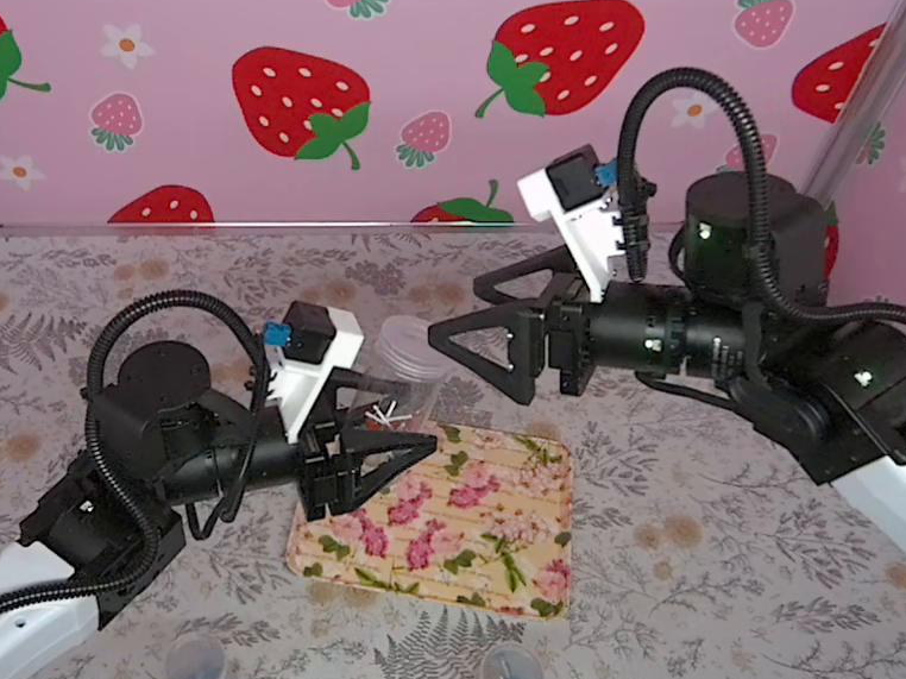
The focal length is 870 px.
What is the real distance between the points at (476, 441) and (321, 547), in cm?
22.0
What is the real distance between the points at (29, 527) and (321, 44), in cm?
71.2
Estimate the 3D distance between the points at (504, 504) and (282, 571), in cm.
25.6
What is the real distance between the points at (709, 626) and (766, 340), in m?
0.529
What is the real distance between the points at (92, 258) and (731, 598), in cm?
89.3
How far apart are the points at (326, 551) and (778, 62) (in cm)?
80.4
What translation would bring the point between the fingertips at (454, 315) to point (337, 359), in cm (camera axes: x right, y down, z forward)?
-8.4, 2.9, -4.9
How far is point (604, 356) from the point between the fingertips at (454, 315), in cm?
11.2
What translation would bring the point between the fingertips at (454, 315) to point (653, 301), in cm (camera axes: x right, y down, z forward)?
11.3, -0.9, -7.7
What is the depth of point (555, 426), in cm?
103.5
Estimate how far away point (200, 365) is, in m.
0.545
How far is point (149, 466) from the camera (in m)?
0.539
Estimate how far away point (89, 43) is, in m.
1.049
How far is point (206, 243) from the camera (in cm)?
122.8
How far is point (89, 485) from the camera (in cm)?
57.3
